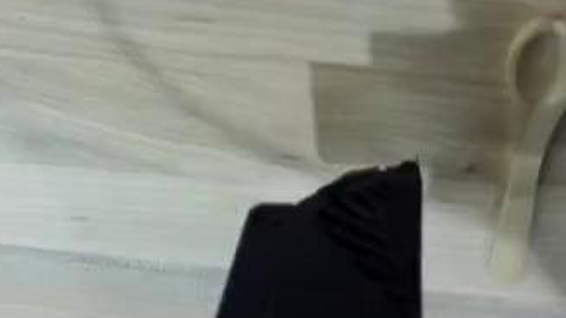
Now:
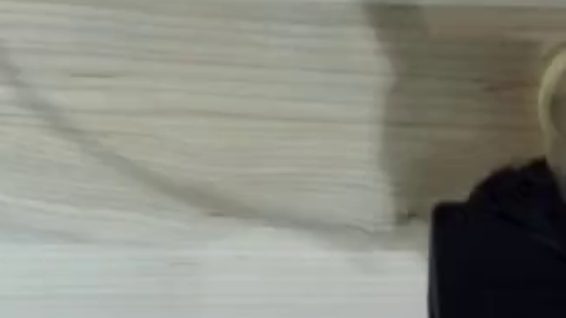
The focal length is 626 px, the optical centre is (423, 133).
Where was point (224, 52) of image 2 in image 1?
[312, 4]
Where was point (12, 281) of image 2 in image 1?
[106, 205]
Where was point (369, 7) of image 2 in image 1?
out of view
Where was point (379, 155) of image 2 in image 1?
[444, 109]
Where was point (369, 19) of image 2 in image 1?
out of view
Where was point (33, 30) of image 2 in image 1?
out of view
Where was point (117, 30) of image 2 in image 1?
out of view
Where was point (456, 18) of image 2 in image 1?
out of view
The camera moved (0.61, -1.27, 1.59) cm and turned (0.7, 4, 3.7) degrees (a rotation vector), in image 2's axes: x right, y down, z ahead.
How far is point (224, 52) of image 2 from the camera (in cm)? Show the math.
Same point in image 1: (312, 4)
Lens distortion: small
Corrected for the turn = (312, 4) rotated by (-0.7, -4, -3.7) degrees = (259, 19)
Disparity in x = 259 - 224 = 35 px
Pixels from centre = 259 - 423 = -164 px
Depth = (focal length × move right - pixels from centre × move ahead) / disparity = (626 × 0.61 - (-164) × 1.59) / 35 = (381.86 - (-260.76)) / 35 = 642.62 / 35 = 18.4 cm
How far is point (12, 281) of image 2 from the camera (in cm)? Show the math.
Same point in image 1: (106, 205)
Lens distortion: small
Corrected for the turn = (106, 205) rotated by (-0.7, -4, -3.7) degrees = (54, 238)
Disparity in y = 238 - 281 = -43 px
Pixels from centre = 238 - 133 = 105 px
Depth = (focal length × move down - pixels from centre × move ahead) / disparity = (626 × (-1.27) - 105 × 1.59) / (-43) = (-795.02 - 166.95) / (-43) = -961.97 / (-43) = 22.4 cm
